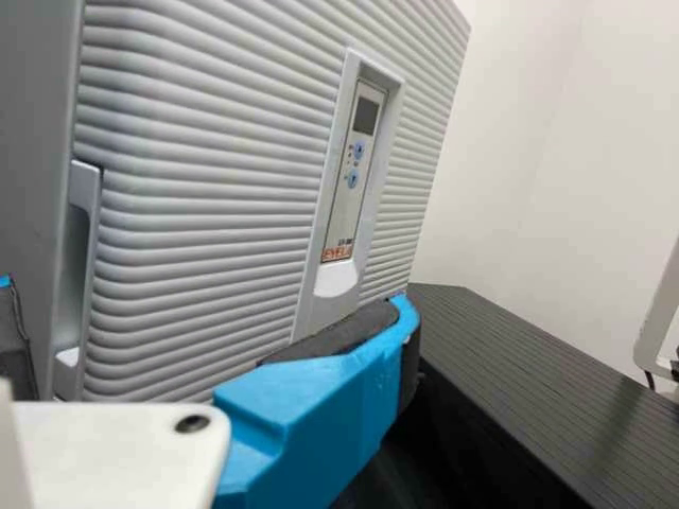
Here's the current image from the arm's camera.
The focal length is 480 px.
Between the spot at pixel (469, 407) and the spot at pixel (499, 365), what's the distance? Use m.

0.092

What is the depth value of the spot at pixel (491, 130)? Use m.

0.764

Depth reading at the spot at pixel (540, 182)? Use m.

0.851

Depth reading at the spot at pixel (427, 490)? Use m.

0.444

Compare the depth of the spot at pixel (528, 262) and the spot at pixel (469, 407). Which is farther?

spot at pixel (528, 262)

